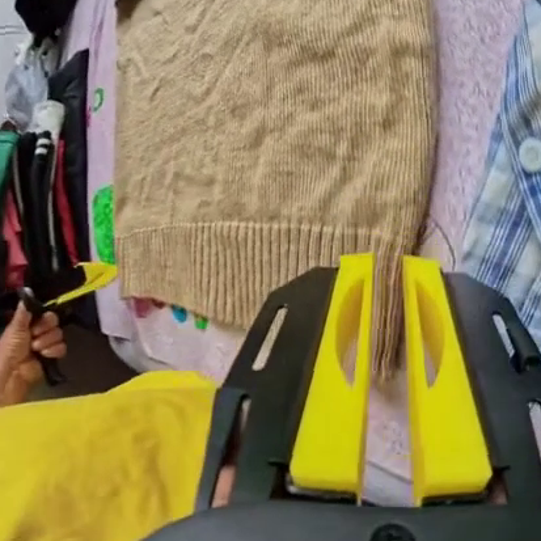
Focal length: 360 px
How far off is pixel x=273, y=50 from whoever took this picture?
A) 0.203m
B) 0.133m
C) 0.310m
C) 0.310m
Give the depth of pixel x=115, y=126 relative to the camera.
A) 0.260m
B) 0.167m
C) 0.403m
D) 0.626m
D) 0.626m
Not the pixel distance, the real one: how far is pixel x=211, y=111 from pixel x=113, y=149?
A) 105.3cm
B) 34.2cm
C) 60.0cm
B) 34.2cm
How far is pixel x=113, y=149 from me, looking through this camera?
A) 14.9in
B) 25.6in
B) 25.6in
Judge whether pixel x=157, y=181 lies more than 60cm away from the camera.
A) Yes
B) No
B) No
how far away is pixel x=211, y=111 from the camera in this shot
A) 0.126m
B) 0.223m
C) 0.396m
C) 0.396m
